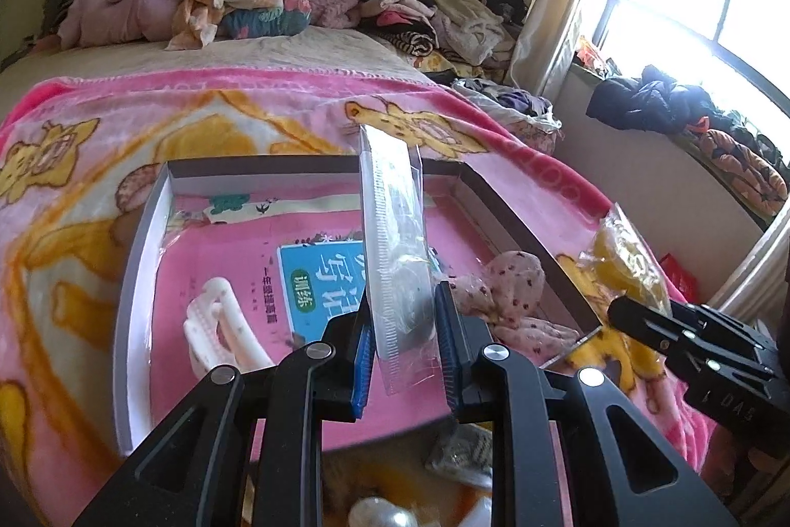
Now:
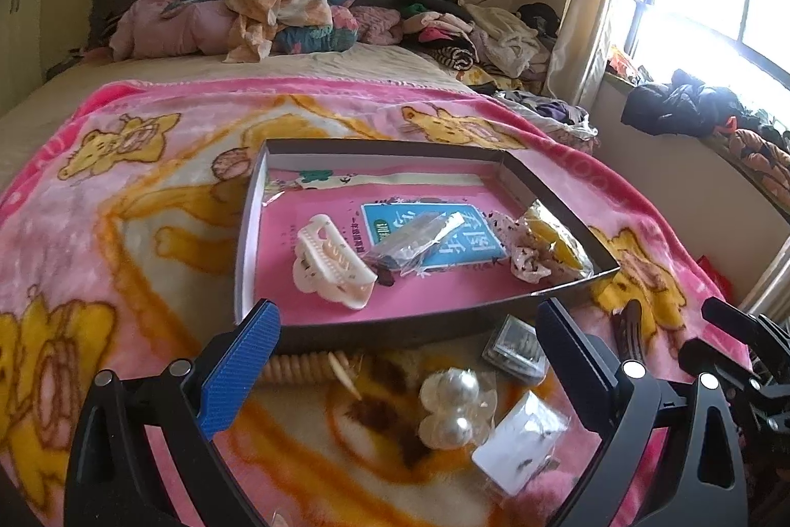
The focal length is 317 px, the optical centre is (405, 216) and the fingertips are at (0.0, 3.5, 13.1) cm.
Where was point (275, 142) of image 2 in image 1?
[178, 163]
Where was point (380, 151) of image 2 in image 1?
[306, 169]
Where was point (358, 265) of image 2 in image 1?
[259, 360]
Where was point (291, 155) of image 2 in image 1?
[198, 178]
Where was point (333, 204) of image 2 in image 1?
[243, 246]
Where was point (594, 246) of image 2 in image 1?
[571, 296]
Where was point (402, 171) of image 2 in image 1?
[333, 193]
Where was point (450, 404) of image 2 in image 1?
out of view
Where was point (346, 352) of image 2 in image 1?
[253, 477]
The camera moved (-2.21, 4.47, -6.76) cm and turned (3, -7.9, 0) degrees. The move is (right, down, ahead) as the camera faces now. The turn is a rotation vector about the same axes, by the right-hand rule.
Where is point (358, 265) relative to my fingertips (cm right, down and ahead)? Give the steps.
Same point in image 1: (259, 360)
Lens distortion: too large to triangulate
Depth by eye ~ 20.1 cm
Right of the camera = (x - centre x) * depth / focal length = (358 - 405) * 20.1 / 317 = -3.0 cm
Down from the camera = (y - centre y) * depth / focal length = (265 - 216) * 20.1 / 317 = 3.1 cm
From the fingertips = (right, down, depth) - fingertips = (-3.0, 3.1, 20.1) - (0.0, 3.5, 13.1) = (-3.0, -0.4, 7.0) cm
If I closed now, would that point be between the fingertips? no
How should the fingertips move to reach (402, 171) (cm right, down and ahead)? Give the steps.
Same point in image 1: (333, 193)
Lens distortion: small
Without the rotation = (333, 193) rotated by (-3, 7.9, 0) degrees = (378, 210)
Disparity in y = 210 - 171 = 39 px
Pixels from centre = 210 - 216 = -6 px
Depth = (focal length * move down - pixels from centre * move ahead) / disparity = (317 * 4.47 - (-6) * (-6.76)) / 39 = (1416.99 - 40.56) / 39 = 1376.43 / 39 = 35.3 cm
Right of the camera = (x - centre x) * depth / focal length = (402 - 405) * 35.3 / 317 = -0.3 cm
Down from the camera = (y - centre y) * depth / focal length = (171 - 216) * 35.3 / 317 = -5.0 cm
From the fingertips = (right, down, depth) - fingertips = (-0.3, -5.0, 35.3) - (0.0, 3.5, 13.1) = (-0.3, -8.5, 22.2) cm
If I closed now, would that point be between the fingertips? no
